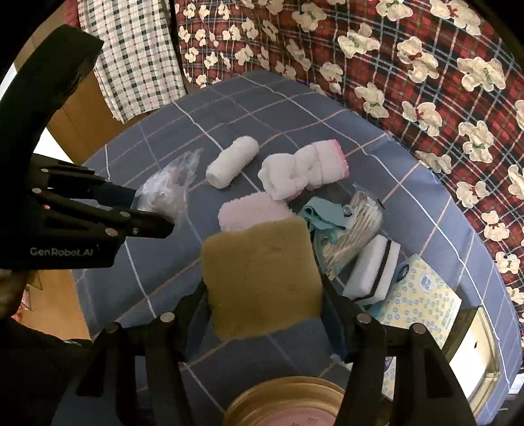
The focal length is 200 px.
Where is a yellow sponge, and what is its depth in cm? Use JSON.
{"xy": [261, 272], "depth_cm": 10.2}
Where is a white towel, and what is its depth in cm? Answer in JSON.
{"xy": [232, 160], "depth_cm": 24.2}
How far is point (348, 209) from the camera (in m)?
0.213
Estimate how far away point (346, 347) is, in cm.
6.1
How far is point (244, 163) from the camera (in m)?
0.253
